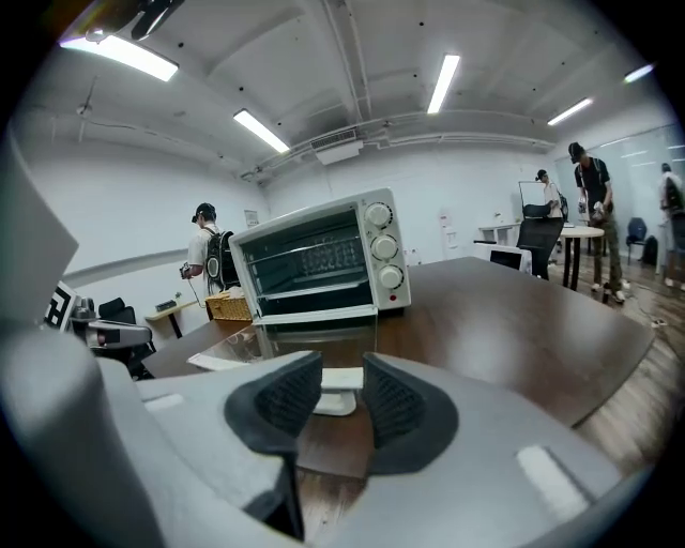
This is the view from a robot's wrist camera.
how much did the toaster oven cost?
can't tell from the photo
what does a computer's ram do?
holds data temporarily while programs run
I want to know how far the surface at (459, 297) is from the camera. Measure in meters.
Depth: 0.36 m.
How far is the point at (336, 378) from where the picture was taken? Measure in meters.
The camera is 0.15 m from the point at (336, 378).
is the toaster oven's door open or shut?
the toaster oven's door is open, folded down at the front.
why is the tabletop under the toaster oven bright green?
it isn't green, it's dark brown
